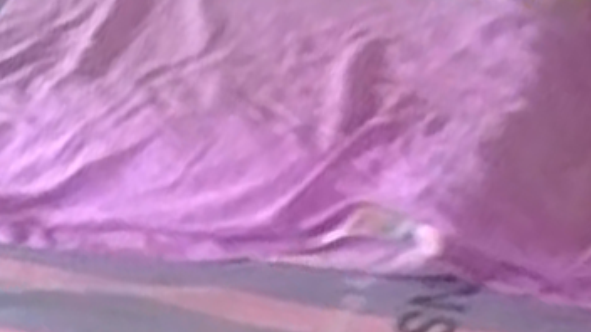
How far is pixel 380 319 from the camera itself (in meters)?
0.970

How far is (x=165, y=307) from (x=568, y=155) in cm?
34.6

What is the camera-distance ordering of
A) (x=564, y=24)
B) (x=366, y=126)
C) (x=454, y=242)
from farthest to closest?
(x=564, y=24)
(x=366, y=126)
(x=454, y=242)

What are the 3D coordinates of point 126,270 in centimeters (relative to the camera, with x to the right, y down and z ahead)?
(-13.6, 8.4, 104.0)

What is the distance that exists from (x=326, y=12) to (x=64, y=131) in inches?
10.46

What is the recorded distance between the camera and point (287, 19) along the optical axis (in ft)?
3.871

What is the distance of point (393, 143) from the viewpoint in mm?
1038

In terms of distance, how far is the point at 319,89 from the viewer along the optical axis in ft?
3.653

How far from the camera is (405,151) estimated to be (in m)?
1.029

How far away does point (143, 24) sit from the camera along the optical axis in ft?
3.901

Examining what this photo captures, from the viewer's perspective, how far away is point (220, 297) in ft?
3.277

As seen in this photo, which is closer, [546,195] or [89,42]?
[546,195]

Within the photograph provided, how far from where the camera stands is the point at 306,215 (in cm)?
102.0

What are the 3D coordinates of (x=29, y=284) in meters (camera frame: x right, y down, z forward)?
(-0.210, 0.093, 1.019)

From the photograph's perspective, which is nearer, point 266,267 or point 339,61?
point 266,267

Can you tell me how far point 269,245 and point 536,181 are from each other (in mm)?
216

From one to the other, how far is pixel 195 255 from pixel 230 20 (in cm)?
25.4

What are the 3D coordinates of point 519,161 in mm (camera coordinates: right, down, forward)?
(177, -3, 1021)

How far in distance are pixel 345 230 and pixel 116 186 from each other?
0.210m

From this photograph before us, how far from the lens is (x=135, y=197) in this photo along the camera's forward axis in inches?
42.45

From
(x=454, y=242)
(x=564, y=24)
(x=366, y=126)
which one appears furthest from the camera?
(x=564, y=24)

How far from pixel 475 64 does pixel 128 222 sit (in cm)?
32.9

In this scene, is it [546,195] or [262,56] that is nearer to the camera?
[546,195]
